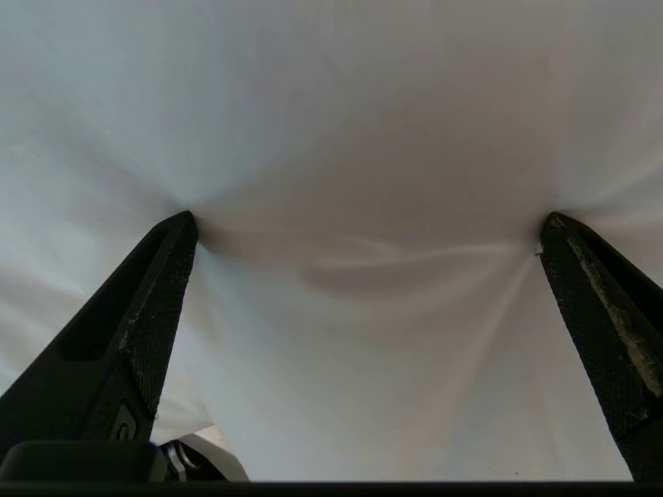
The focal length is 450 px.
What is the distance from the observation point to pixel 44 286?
0.852ft

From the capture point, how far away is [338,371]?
0.198 metres

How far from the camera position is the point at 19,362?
0.278 metres

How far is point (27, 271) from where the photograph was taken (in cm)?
25.5

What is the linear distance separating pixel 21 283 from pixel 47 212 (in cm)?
5.0

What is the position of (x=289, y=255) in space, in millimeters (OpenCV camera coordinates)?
(-19, 3, 203)

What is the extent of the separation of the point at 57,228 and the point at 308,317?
0.153 m

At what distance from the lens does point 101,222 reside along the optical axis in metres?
0.240

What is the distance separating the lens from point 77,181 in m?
0.228

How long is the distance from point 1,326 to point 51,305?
3.4 centimetres

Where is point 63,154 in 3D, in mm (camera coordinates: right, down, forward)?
(-133, -47, 222)

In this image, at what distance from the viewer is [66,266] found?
0.257 meters

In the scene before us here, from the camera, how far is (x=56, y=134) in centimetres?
21.6

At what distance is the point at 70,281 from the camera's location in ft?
0.855

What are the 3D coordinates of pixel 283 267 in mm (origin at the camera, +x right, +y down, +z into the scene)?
(-22, 9, 206)
